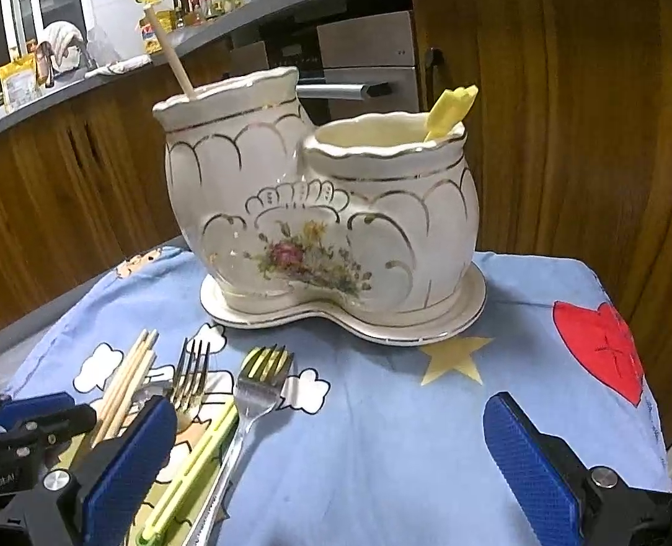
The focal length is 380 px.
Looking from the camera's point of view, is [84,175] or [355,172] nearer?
[355,172]

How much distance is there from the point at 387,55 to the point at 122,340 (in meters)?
0.445

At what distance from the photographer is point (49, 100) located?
2.851 ft

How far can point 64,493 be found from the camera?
54 mm

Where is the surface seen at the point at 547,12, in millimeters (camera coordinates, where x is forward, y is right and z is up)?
(248, 194, 242)

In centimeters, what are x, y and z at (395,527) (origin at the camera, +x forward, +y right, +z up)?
(12.8, 2.5, -10.2)

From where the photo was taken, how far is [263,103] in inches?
6.64

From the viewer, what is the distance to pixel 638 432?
0.135 metres

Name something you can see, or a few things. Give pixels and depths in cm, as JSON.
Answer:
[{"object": "white ceramic two-pot holder", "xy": [319, 217], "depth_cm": 17.6}, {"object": "yellow utensil", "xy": [449, 111], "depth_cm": 14.2}, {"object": "gold fork", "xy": [190, 378], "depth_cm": 21.6}, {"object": "blue cartoon cloth", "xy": [393, 446], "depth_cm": 16.3}, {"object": "silver fork", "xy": [232, 446], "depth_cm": 17.3}, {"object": "yellow plastic spoon", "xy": [201, 465], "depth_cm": 16.2}]

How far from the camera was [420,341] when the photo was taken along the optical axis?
19.1cm

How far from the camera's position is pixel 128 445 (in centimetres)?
7.8

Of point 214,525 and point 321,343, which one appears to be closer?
point 214,525

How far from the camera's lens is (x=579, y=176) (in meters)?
0.308

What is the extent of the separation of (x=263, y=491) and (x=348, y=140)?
18.2cm

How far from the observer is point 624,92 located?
0.230 metres

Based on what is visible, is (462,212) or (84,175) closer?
(462,212)

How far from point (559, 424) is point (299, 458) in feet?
0.422

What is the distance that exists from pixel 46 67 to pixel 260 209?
1695 mm
